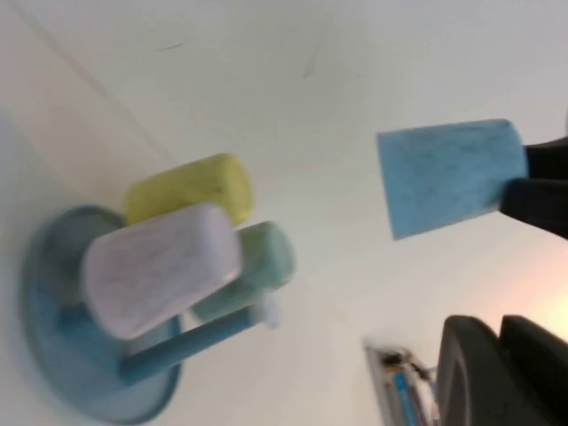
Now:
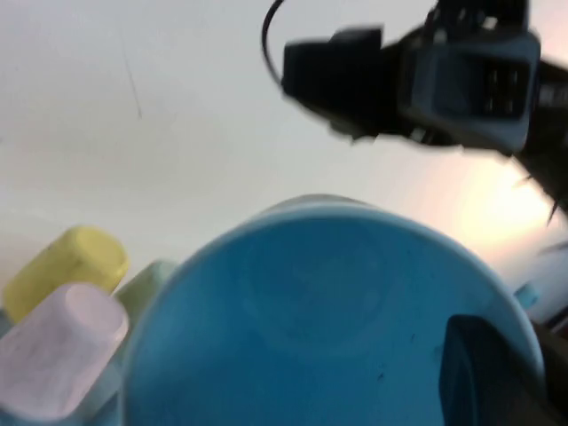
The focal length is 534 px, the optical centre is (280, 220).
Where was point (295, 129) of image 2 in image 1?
hidden
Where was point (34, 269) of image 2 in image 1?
[175, 179]
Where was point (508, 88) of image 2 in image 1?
out of view
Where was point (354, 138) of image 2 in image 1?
moved
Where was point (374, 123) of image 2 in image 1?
moved
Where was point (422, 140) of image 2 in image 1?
moved
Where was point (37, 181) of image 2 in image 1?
[177, 108]
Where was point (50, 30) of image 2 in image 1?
out of view
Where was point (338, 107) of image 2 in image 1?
moved
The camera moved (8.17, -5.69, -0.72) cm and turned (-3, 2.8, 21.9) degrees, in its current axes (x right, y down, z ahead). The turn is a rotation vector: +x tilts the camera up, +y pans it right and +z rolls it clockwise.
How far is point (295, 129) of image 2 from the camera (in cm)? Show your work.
Match in image 1: hidden, so can't triangulate
Estimated depth ≈ 72.2 cm
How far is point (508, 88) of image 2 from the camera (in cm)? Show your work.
Match in image 1: out of view, so can't triangulate
Estimated depth ≈ 20.8 cm
